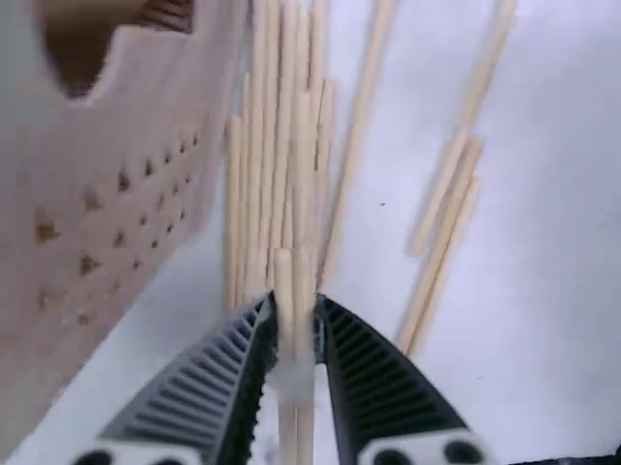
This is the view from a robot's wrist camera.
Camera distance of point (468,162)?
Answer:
Point (468,162) sits about 7.5 inches away.
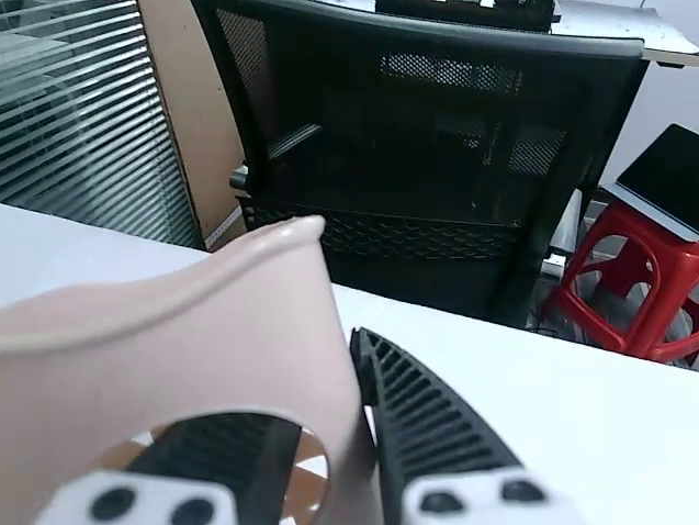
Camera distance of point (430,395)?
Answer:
Point (430,395) sits about 4.0 inches away.
